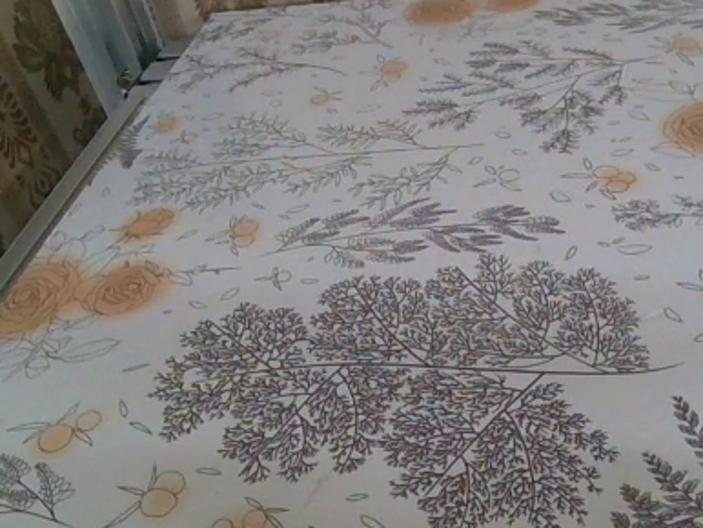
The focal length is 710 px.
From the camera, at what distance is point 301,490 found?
0.639 ft

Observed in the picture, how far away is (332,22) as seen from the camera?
0.424 meters

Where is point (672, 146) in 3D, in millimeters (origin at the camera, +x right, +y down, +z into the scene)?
(127, -46, 278)

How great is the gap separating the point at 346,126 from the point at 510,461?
19.2 cm

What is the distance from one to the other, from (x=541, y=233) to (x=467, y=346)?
0.193 feet

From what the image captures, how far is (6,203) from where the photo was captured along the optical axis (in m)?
0.405

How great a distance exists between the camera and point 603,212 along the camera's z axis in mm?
257

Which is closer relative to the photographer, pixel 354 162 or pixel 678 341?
pixel 678 341

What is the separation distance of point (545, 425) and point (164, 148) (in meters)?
0.234

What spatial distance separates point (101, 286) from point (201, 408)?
0.084m

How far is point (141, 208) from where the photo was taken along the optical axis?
315 mm

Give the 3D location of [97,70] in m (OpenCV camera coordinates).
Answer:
(-0.165, -0.126, 0.477)

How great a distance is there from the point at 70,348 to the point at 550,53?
10.09 inches

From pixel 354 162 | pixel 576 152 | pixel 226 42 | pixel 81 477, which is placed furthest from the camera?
pixel 226 42

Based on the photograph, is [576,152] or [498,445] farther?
[576,152]

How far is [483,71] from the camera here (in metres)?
0.348

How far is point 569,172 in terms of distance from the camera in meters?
0.278

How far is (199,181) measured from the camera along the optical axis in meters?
0.323

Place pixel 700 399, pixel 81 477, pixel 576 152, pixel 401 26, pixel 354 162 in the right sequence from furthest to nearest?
pixel 401 26
pixel 354 162
pixel 576 152
pixel 81 477
pixel 700 399

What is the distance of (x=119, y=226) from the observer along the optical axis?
307 mm

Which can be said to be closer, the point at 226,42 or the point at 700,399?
the point at 700,399

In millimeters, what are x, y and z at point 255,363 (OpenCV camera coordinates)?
(-31, 33, 234)

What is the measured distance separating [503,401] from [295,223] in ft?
0.394
